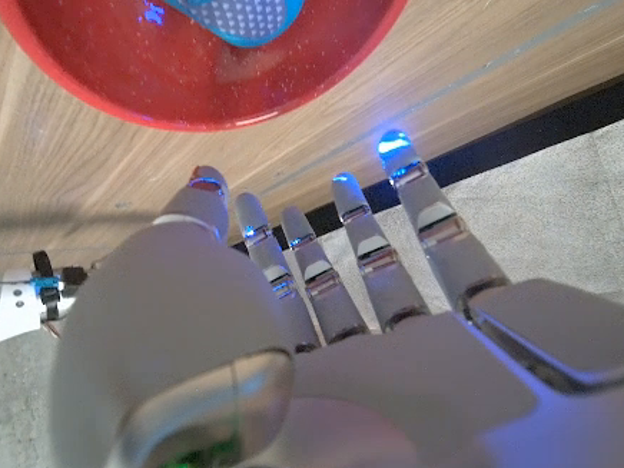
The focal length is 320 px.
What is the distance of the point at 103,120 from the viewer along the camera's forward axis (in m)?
0.25

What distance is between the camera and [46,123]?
0.23 meters

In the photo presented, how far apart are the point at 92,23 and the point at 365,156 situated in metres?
0.42

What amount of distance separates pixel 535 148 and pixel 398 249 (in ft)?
0.80

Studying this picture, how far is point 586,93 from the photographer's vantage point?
49.9 centimetres

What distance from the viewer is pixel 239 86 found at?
20.6cm

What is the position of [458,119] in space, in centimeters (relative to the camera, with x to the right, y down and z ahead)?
(19.4, -14.1, 47.3)

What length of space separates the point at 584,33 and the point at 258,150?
33.3 cm

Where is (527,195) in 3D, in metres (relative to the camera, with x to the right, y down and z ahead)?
(0.311, -0.050, 0.521)

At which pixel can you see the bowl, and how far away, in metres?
(185,72), 0.189 metres

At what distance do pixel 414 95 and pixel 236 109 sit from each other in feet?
0.77

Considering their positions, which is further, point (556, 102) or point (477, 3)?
point (556, 102)

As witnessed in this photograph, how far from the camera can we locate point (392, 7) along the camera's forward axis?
0.515ft

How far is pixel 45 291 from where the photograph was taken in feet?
1.07

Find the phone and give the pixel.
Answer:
[226,10]

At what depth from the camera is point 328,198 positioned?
71.1 cm

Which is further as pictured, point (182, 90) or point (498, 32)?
point (498, 32)

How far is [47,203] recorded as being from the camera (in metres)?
0.36

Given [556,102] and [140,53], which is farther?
[556,102]
